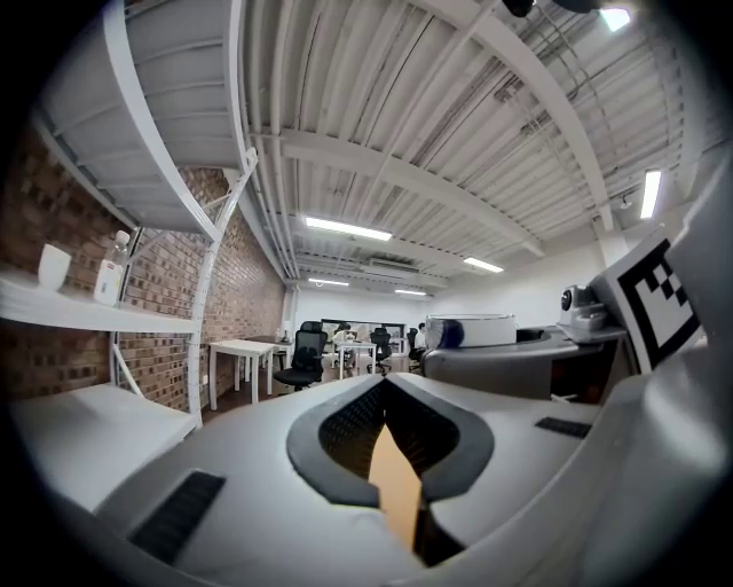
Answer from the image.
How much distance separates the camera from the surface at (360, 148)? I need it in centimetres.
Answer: 141.1 cm
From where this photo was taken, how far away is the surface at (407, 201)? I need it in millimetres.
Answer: 2239 mm
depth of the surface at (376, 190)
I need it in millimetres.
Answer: 2079 mm
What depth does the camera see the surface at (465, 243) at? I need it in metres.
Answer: 3.230 m
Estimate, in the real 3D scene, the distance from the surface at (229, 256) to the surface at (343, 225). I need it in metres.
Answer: 1.366 m
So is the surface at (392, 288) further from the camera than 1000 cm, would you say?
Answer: no
